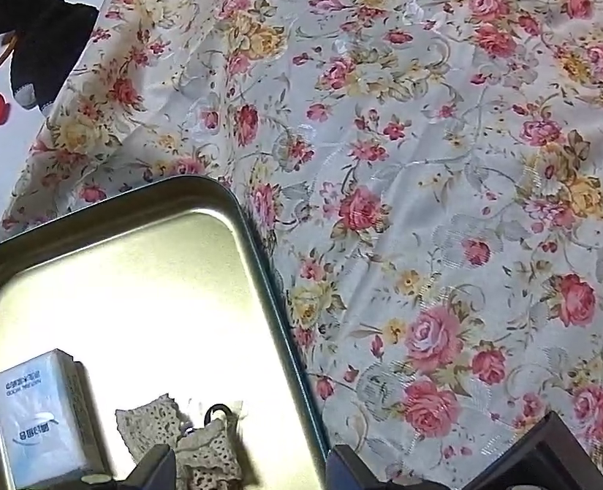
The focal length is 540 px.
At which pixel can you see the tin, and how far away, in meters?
(123, 251), 0.340 meters

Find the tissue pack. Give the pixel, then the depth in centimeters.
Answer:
(42, 419), 26.6 centimeters

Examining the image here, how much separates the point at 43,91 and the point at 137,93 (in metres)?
0.109

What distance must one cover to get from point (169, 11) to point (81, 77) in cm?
11.5

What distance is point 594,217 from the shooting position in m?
0.254

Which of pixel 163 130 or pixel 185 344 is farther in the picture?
pixel 163 130

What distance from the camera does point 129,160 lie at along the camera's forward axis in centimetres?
34.4

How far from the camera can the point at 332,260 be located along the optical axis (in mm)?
278

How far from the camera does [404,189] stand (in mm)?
271

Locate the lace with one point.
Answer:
(200, 478)

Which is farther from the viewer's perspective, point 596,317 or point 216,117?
point 216,117

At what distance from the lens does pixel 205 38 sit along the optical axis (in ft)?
1.182

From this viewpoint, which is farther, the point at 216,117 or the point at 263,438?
the point at 216,117

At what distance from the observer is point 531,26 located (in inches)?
12.20

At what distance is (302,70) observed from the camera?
0.317 m

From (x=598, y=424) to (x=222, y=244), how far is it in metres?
0.236

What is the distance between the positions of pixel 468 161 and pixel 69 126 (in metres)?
0.239

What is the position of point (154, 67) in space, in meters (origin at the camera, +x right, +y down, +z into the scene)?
(-0.106, -0.135, 0.382)

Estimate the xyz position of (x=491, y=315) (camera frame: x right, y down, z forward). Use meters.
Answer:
(0.087, 0.030, 0.237)

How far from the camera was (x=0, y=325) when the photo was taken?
0.322 metres
